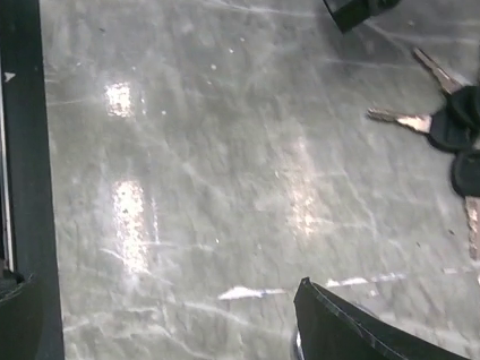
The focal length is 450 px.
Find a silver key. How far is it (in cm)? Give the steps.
Pixel: (451, 86)
Opposite edges: (414, 55), (456, 91)
Apparent size = √((456 − 414)² + (91 − 55)²) = 55 px
Physical size ≈ 3.4 cm
Distance from the camera = focal length × physical size / apparent size = 450 × 3.4 / 55 = 27.8 cm
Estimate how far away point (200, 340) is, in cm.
27.2
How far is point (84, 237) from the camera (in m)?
0.29
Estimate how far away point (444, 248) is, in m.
0.26
